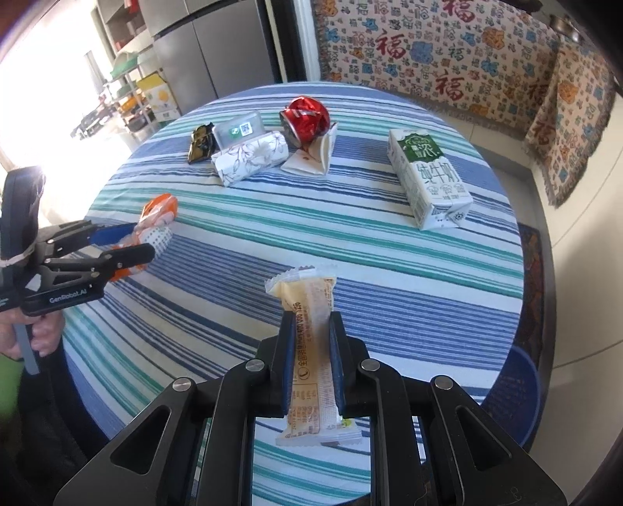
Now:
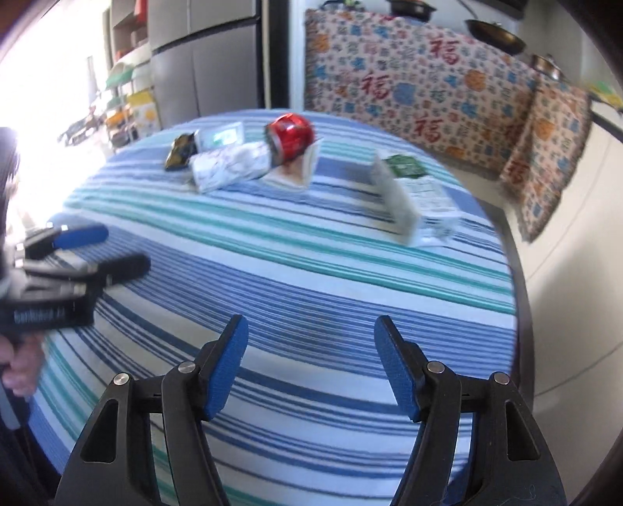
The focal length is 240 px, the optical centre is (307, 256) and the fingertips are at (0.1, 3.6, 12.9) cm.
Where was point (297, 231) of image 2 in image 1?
[318, 218]
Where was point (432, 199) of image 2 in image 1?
[443, 185]
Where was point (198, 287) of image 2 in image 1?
[236, 280]
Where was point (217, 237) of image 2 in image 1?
[247, 230]
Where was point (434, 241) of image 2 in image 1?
[447, 223]
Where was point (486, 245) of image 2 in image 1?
[501, 224]
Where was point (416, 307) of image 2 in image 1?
[425, 290]
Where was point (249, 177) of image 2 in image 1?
[271, 166]
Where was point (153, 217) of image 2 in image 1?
[185, 214]
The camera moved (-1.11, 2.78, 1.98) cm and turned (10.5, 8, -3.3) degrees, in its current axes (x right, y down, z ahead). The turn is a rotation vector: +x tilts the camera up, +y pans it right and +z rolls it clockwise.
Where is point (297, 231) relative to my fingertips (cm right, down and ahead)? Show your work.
In image 1: (318, 218)
Lens distortion: small
Without the rotation = (318, 218) rotated by (-10.5, -8, 3.3) degrees = (285, 262)
Shift in y = 262 - 231 = 31 px
Pixels from centre = 262 - 256 = 6 px
Depth = (focal length * move down - pixels from centre * move ahead) / shift = (240 * 2.78 - 6 * 1.98) / 31 = (667.2 - 11.88) / 31 = 655.32 / 31 = 21.1 cm
Right of the camera = (x - centre x) * depth / focal length = (297 - 307) * 21.1 / 240 = -0.9 cm
Down from the camera = (y - centre y) * depth / focal length = (231 - 256) * 21.1 / 240 = -2.2 cm
Offset = (right, down, depth) - fingertips = (-0.9, -2.2, 21.1) - (0.1, 3.6, 12.9) = (-1.0, -5.8, 8.2) cm
Would the fingertips close on that exact spot? no
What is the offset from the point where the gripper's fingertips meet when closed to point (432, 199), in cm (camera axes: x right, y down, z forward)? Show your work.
In image 1: (443, 185)
Lens distortion: large, but it has little effect on this depth
Without the rotation = (443, 185) rotated by (-10.5, -8, 3.3) degrees = (400, 240)
Shift in y = 240 - 199 = 41 px
Pixels from centre = 240 - 256 = -16 px
Depth = (focal length * move down - pixels from centre * move ahead) / shift = (240 * 2.78 - (-16) * 1.98) / 41 = (667.2 - (-31.68)) / 41 = 698.88 / 41 = 17.0 cm
Right of the camera ≈ 10.0 cm
Down from the camera ≈ -4.6 cm
Offset = (right, down, depth) - fingertips = (10.0, -4.6, 17.0) - (0.1, 3.6, 12.9) = (9.9, -8.2, 4.1) cm
Would the fingertips close on that exact spot? no
